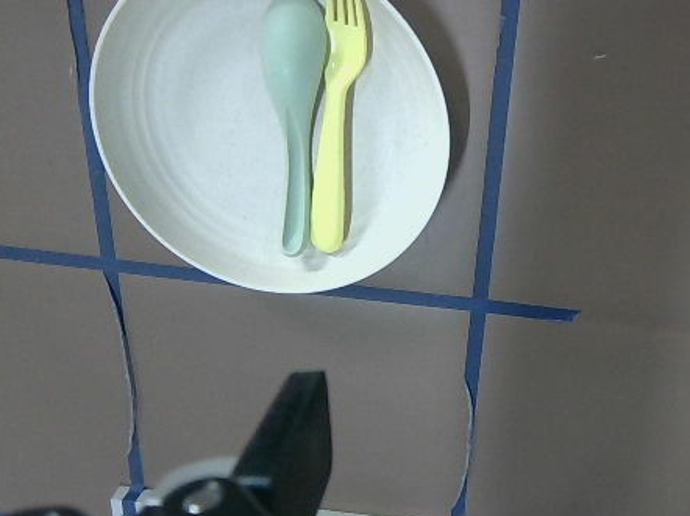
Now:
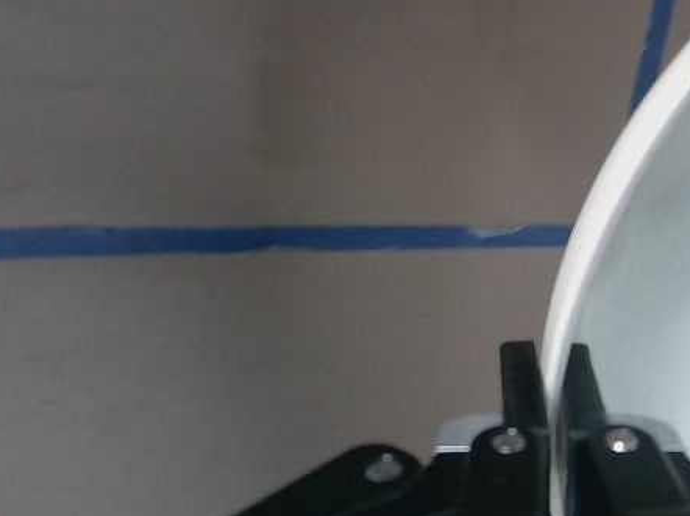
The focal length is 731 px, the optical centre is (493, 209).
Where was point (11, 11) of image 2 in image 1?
out of view
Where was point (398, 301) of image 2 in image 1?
out of view
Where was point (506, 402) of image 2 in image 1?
on the gripper
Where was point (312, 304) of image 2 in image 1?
out of view
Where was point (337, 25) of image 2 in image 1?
out of view
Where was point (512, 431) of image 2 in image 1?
on the gripper
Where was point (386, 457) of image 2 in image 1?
on the gripper
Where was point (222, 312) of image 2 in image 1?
out of view
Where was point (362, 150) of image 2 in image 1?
out of view
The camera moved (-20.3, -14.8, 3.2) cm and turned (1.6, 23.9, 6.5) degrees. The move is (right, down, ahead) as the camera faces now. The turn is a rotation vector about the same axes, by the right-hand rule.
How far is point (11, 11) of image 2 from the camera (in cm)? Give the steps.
Match in image 1: out of view, so can't triangulate
Depth: about 20.6 cm
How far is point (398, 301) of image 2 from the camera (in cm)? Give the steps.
Match in image 1: out of view, so can't triangulate
Depth: about 28.4 cm
